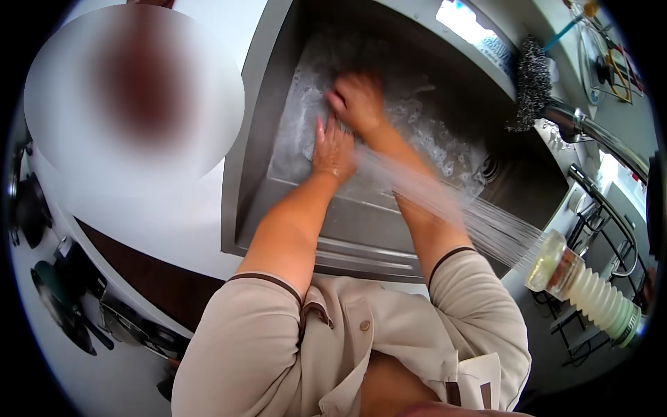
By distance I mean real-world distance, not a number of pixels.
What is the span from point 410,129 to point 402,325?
39.8 centimetres

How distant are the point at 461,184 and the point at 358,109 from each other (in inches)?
15.72

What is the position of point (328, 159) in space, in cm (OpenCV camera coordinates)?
(-1.8, -9.6, 43.3)

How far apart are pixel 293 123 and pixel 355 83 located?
0.150m

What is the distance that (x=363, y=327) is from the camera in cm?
19.2

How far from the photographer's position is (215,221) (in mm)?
273

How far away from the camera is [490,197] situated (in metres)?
0.582

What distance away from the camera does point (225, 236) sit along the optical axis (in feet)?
0.965

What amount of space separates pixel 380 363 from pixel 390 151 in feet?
1.058

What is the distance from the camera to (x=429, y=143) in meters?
0.463

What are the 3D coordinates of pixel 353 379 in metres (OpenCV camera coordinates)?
(0.012, 0.135, 0.127)

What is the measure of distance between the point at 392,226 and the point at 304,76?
395 mm

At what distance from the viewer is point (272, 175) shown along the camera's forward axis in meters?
0.475

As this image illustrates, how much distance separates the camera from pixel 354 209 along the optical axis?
0.507m

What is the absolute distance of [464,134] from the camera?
0.454 meters

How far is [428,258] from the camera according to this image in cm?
28.2

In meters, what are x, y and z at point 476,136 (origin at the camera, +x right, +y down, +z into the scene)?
(0.369, -0.185, 0.460)

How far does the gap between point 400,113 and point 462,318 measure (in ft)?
1.295
